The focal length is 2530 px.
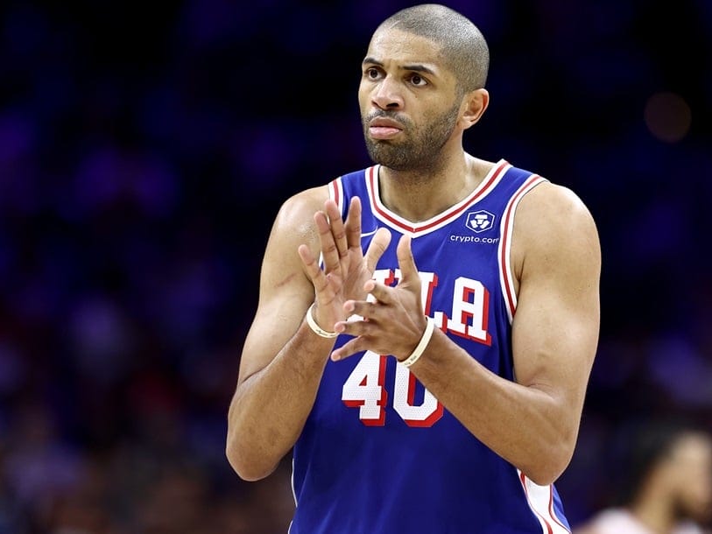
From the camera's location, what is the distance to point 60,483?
62.0 ft

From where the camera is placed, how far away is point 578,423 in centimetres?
798

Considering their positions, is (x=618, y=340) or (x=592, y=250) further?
(x=618, y=340)

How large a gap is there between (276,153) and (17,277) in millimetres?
3130

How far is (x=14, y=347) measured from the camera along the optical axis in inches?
820

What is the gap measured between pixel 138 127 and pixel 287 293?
15321 mm

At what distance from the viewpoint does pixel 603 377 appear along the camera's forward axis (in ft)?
69.6

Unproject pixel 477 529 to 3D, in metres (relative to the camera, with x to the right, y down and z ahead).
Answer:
(0.38, 0.82, 7.88)

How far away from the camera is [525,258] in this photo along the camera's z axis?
8265 millimetres

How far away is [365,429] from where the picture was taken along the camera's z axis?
807 cm

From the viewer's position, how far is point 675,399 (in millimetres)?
20488

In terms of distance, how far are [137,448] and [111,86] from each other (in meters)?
5.36

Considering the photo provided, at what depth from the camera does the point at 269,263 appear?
341 inches

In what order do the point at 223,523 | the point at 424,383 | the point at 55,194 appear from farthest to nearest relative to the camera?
the point at 55,194 → the point at 223,523 → the point at 424,383

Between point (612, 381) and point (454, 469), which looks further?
point (612, 381)

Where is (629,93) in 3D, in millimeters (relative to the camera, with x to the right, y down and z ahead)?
(2624, -1670, 24238)

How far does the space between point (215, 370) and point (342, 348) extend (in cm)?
1419

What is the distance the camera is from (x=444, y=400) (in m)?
7.26

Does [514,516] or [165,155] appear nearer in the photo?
[514,516]

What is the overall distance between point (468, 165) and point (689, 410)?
11505 mm

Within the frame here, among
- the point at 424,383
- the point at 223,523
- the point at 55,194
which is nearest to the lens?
the point at 424,383

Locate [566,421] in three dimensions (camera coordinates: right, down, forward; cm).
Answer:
(64, 47, 772)

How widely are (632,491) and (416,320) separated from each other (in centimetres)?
734
